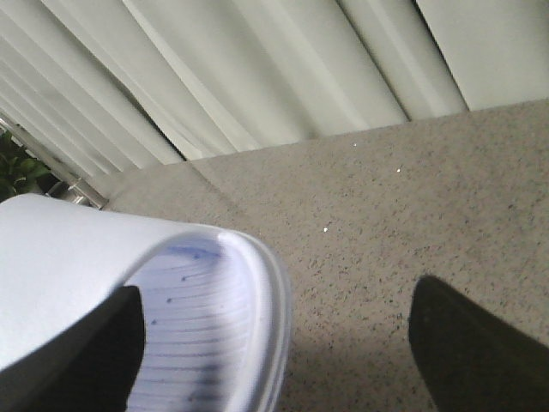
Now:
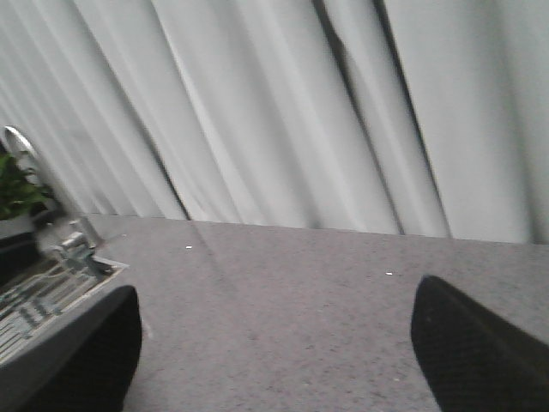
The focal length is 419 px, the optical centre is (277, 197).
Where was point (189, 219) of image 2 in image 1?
[185, 160]
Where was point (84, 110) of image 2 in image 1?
[44, 65]
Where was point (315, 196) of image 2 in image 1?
[303, 101]
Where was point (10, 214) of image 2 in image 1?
[18, 192]
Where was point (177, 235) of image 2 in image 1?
[175, 179]
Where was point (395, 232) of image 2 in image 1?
[400, 121]
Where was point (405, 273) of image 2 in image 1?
[417, 166]
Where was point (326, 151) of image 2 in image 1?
[300, 40]
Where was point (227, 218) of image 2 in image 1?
[220, 150]
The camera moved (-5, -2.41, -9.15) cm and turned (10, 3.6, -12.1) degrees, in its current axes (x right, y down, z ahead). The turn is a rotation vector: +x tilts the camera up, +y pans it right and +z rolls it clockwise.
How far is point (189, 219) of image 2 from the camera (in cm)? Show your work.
Same point in image 1: (185, 160)
Lens distortion: small
With the camera's turn undone = (185, 160) rotated by (-10, -3.6, 12.1) degrees = (160, 211)
Shift in x = 160 - 189 = -29 px
Pixels from centre = 160 - 277 = -117 px
Depth = (focal length × move right - pixels from centre × move ahead) / shift = (419 × (-5) - (-117) × (-9.15)) / (-29) = (-2095 - 1070.55) / (-29) = -3165.55 / (-29) = 109.2 cm
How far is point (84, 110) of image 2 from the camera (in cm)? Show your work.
Same point in image 1: (44, 65)
Lens distortion: small
With the camera's turn undone = (44, 65) rotated by (-10, -3.6, 12.1) degrees = (46, 91)
Shift in x = 46 - 84 = -38 px
Pixels from centre = 46 - 277 = -231 px
Depth = (focal length × move right - pixels from centre × move ahead) / shift = (419 × (-5) - (-231) × (-9.15)) / (-38) = (-2095 - 2113.65) / (-38) = -4208.65 / (-38) = 110.8 cm
